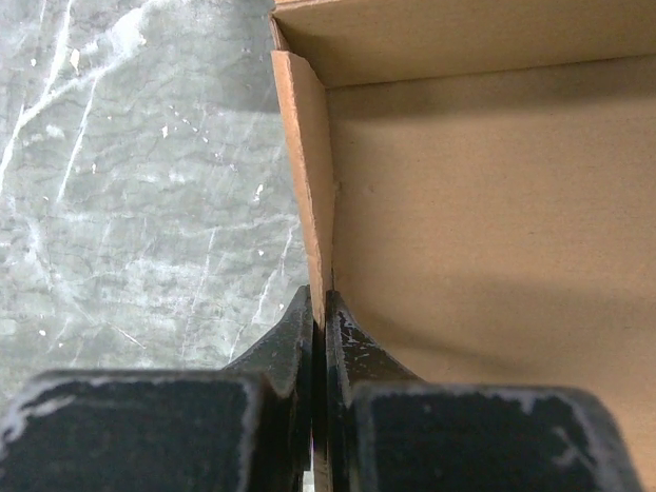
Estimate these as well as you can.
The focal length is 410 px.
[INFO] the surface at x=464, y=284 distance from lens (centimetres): 15.6
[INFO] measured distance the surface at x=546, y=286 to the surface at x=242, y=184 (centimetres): 12.5
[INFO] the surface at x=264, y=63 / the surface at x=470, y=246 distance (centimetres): 10.5
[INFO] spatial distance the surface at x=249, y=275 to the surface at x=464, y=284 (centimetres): 8.8
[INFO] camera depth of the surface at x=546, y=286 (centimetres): 15.3
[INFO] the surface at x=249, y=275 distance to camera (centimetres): 17.8
